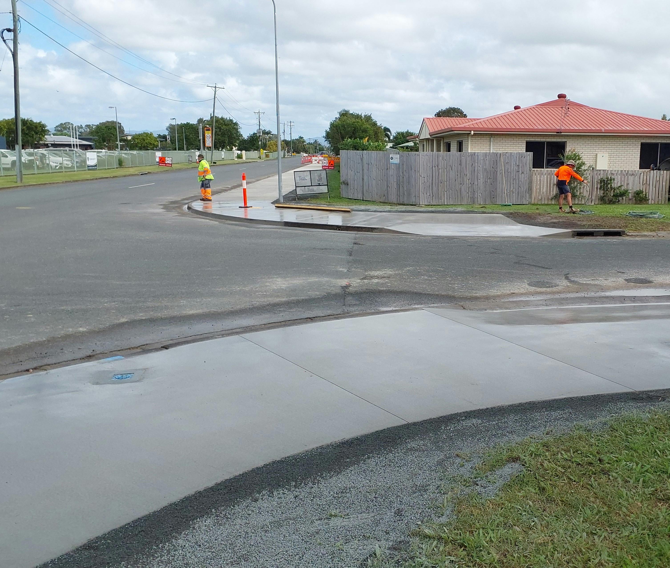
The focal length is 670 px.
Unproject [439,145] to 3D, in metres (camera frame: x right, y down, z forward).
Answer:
(5.77, -7.60, 36.62)

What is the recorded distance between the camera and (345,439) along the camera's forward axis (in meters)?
4.62

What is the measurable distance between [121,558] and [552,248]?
12511 millimetres

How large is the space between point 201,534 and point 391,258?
9.77 metres

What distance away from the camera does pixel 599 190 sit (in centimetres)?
2558

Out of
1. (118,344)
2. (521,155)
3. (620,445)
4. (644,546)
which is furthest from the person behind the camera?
(521,155)

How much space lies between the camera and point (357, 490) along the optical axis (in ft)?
12.6

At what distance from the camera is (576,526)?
3.28m

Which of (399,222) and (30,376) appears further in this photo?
(399,222)

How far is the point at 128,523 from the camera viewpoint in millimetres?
3566

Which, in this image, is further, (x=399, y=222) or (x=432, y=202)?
(x=432, y=202)

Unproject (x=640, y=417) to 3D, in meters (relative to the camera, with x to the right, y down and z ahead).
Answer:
(2.18, 0.96, 4.75)

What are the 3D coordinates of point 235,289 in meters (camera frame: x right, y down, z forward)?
(-1.49, 0.08, 9.91)

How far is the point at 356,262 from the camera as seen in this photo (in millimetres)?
12438

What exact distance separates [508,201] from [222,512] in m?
23.1

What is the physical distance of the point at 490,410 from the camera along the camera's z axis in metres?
5.12

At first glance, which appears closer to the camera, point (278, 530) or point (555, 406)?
point (278, 530)

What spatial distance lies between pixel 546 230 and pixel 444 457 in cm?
1435

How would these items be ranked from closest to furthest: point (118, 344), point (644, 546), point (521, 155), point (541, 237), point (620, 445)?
point (644, 546) → point (620, 445) → point (118, 344) → point (541, 237) → point (521, 155)

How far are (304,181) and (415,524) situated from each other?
79.4 ft

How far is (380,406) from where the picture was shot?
527 cm

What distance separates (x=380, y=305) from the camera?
355 inches

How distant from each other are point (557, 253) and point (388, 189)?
12722 mm
